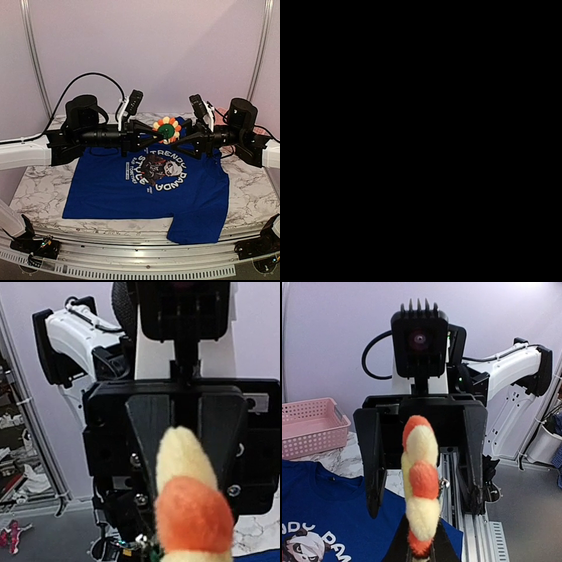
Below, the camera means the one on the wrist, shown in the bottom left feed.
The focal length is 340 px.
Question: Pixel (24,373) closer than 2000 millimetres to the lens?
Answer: yes

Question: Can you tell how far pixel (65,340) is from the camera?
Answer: From where the picture was taken, pixel (65,340) is about 425 millimetres away.

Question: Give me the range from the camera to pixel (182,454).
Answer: In this image, the depth of pixel (182,454) is roughly 69 millimetres.

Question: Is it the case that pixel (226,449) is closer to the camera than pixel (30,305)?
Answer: yes

